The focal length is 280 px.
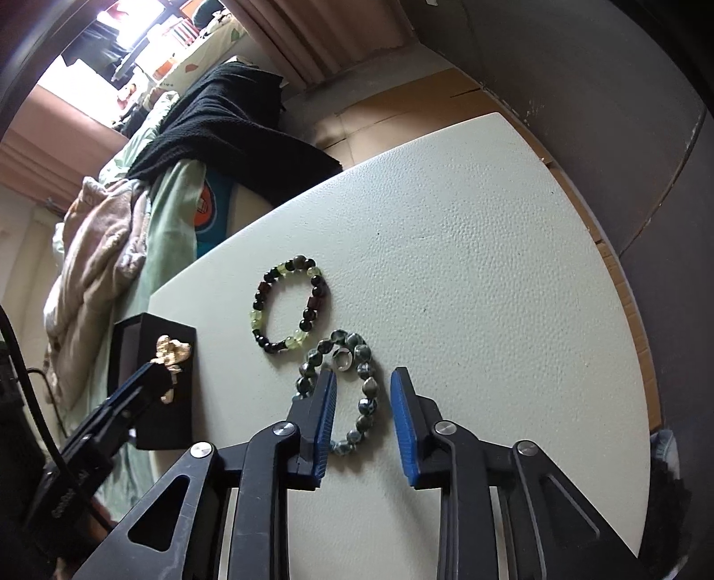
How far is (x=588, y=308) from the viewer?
0.330ft

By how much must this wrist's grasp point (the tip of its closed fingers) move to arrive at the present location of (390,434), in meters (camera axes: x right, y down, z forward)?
(0.014, 0.029, 0.002)

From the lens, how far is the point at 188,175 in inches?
17.43

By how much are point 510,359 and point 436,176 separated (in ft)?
0.390

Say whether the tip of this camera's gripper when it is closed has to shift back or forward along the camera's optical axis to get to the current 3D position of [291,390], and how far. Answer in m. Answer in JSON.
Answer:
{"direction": "forward", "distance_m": 0.035}

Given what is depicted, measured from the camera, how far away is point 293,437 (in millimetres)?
74

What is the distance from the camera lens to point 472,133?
0.153 meters

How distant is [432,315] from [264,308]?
11.9 cm

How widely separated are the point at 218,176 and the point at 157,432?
588mm

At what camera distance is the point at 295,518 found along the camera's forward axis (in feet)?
0.449

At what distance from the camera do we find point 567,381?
0.323 feet

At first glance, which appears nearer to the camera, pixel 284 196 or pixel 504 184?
pixel 504 184

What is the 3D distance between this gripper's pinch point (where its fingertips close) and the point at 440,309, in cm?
5.3

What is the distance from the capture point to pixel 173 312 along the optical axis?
254mm

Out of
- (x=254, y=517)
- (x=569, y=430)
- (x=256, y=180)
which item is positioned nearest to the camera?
(x=254, y=517)

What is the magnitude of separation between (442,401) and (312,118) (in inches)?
50.99

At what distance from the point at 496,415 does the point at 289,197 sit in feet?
2.611

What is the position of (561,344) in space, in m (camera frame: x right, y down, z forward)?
(0.095, 0.017, 0.104)

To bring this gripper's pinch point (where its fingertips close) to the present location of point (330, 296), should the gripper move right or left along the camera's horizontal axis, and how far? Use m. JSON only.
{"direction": "left", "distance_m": 0.020}

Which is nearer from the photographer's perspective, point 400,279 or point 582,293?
point 582,293

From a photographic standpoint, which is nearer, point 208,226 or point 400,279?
point 400,279

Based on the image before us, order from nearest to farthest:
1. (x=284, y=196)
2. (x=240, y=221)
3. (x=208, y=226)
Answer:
1. (x=208, y=226)
2. (x=240, y=221)
3. (x=284, y=196)

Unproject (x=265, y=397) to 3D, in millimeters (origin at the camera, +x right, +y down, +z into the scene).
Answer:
(-65, 61, 171)

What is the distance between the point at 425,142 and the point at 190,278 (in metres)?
0.258

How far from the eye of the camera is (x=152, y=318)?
18.1 centimetres

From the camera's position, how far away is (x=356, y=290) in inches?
6.37

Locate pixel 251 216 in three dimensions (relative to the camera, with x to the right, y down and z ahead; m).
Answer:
(-0.271, -0.225, 0.620)
